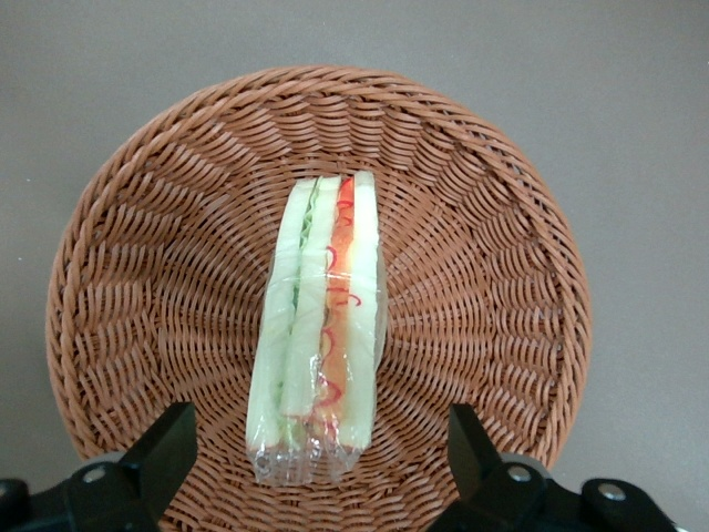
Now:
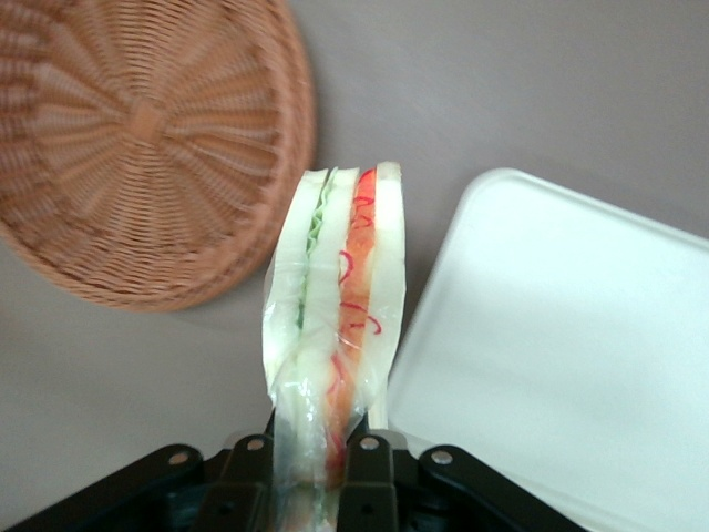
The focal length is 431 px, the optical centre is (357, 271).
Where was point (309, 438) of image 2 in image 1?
moved
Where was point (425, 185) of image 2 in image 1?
hidden
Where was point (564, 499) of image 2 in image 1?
out of view
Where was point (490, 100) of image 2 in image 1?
[688, 445]
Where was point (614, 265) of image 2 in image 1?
out of view
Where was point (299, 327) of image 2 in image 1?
moved
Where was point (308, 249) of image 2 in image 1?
moved
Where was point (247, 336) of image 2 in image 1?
out of view
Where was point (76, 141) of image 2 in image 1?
[216, 305]
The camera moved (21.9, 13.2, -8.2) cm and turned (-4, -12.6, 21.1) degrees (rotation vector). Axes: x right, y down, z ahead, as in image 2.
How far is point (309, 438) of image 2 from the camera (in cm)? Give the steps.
Match in image 1: it moved, so can't triangulate
Depth ~ 12.4 cm
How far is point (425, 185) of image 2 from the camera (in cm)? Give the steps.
Match in image 1: hidden, so can't triangulate
Depth ~ 34.9 cm
